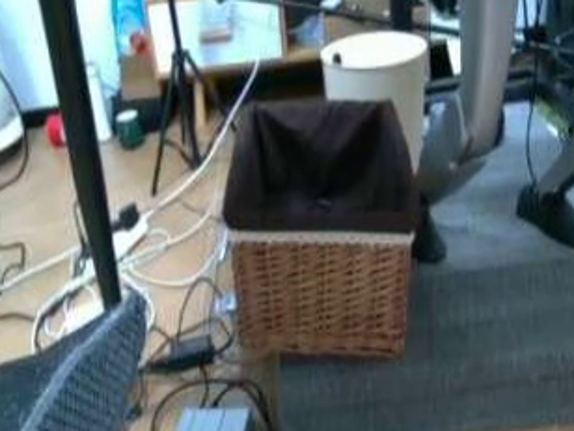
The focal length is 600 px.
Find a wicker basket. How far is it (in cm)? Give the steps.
Pixel: (321, 249)
Edges: (235, 295), (407, 295)
Span in the image = 407 - 235 = 172 px
Physical span ~ 29.2 cm
Depth = focal length * physical span / span in the image = 600 * 29.2 / 172 = 101.9 cm
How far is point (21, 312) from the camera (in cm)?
154.0
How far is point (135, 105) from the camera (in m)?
2.315
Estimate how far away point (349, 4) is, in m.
2.132
